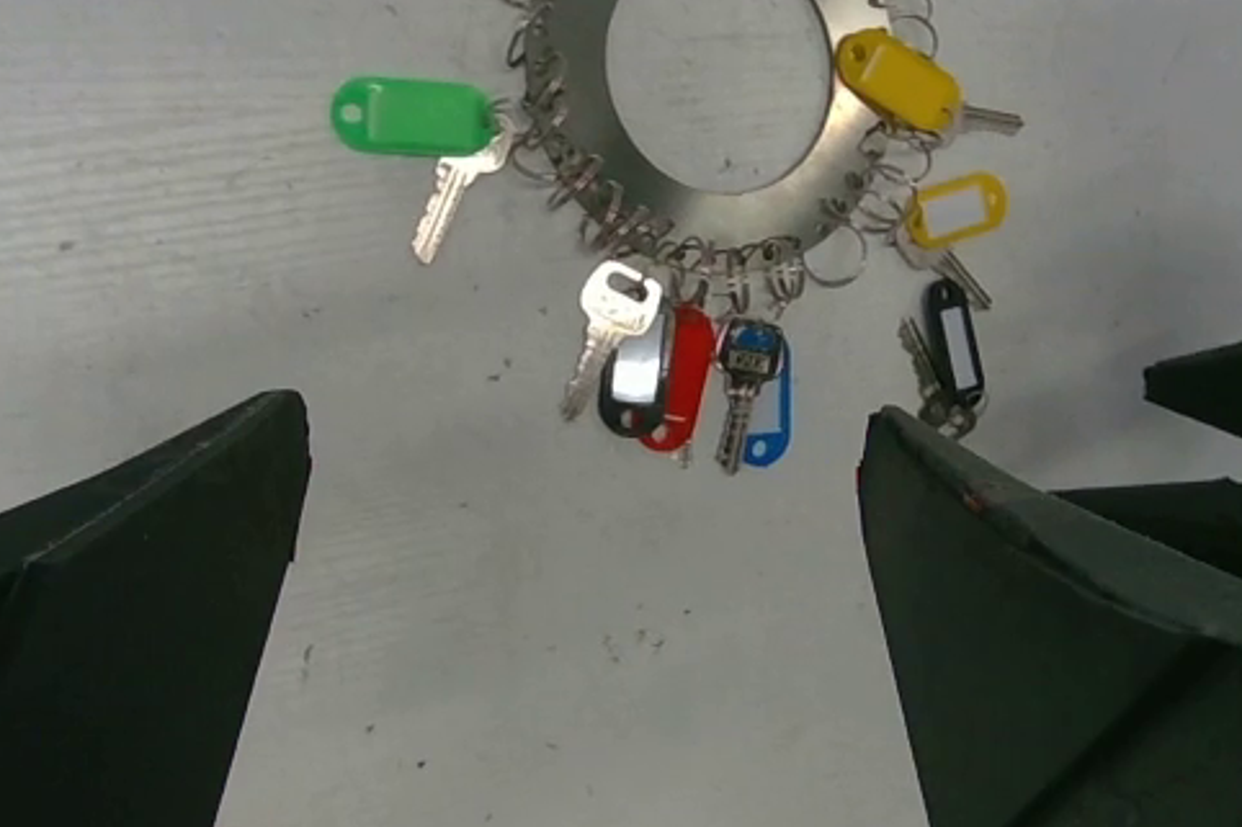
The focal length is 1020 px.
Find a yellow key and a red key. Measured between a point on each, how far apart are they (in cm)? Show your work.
Yellow key: pixel (890, 76), depth ≈ 35.4 cm
Red key: pixel (697, 333), depth ≈ 33.7 cm
Gap across the image ≈ 11.3 cm
Depth gap = 35.4 − 33.7 = 1.7 cm
Straight-line distance = √(gap across the image² + depth gap²) = √(11.3² + 1.7²) = 11.4 cm
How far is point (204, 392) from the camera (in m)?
0.285
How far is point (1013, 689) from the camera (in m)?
0.090
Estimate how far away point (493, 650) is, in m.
0.319
